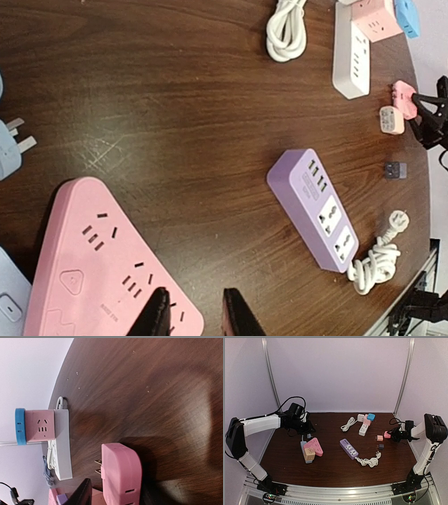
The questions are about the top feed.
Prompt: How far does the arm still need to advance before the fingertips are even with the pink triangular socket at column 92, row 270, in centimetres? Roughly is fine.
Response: 5

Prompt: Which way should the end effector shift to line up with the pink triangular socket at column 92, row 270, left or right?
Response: left

